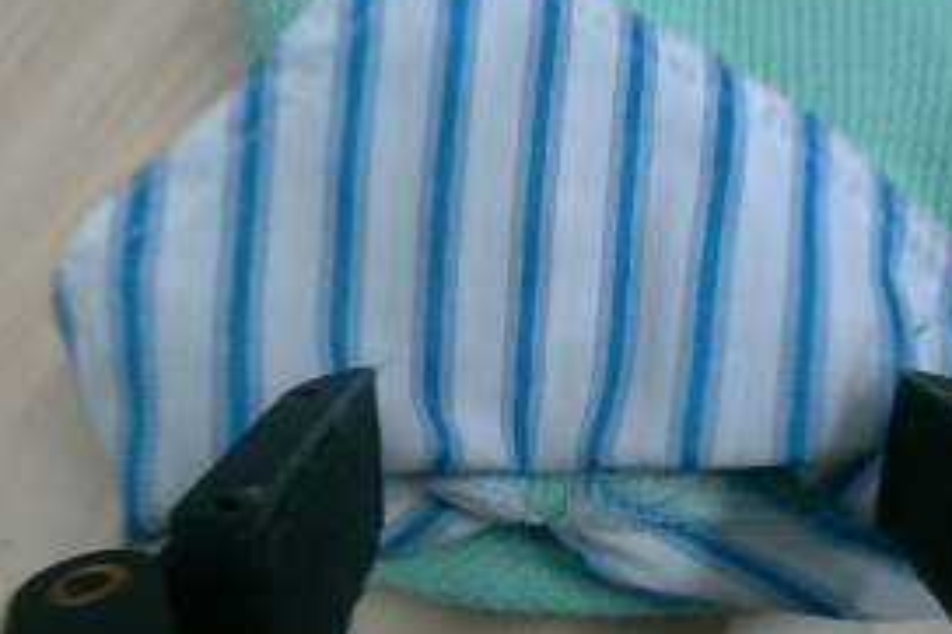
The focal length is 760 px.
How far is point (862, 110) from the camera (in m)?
0.130
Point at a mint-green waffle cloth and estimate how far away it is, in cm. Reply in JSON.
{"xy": [925, 54], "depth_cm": 13.0}
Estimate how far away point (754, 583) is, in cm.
11.8
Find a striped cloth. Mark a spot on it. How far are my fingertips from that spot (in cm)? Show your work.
Where the fingertips would meet: pixel (636, 415), depth ≈ 11.2 cm
Striped cloth: pixel (491, 204), depth ≈ 9.4 cm
Ahead = object depth − fingertip depth = 9.4 − 11.2 = -1.8 cm
Right of the fingertips ≈ -2.0 cm
Down from the fingertips ≈ -2.7 cm
Distance = √(ahead² + right² + down²) = √((-1.8)² + (-2.0)² + (-2.7)²) = 3.8 cm
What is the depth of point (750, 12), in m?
0.135
